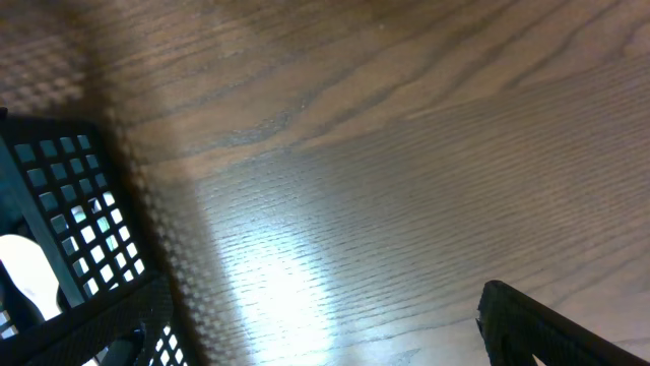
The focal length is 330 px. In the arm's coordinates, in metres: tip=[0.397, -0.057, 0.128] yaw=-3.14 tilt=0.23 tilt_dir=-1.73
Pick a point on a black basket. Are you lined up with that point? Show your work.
Black basket: at (59, 171)
Spot straight below the gripper: (315, 191)
Offset right in the image ≈ -0.135 m
Offset up in the image ≈ 0.023 m
Image right, in the arm's axes = (cos(yaw), sin(yaw)) = (cos(-3.14), sin(-3.14)) = (-1.000, -0.002)
Image up, in the arm's axes = (-sin(yaw), cos(yaw)) = (0.002, -1.000)
Move = offset right × image right + offset up × image up = -0.135 × (-1.000, -0.002) + 0.023 × (0.002, -1.000) = (0.135, -0.023) m
Goal = tip + move = (0.397, -0.057) + (0.135, -0.023) = (0.532, -0.080) m
Length of the move = √(0.135² + (-0.023)²) = 0.137 m
Lined up (within 0.02 m)? 0.137 ≥ 0.02, so no
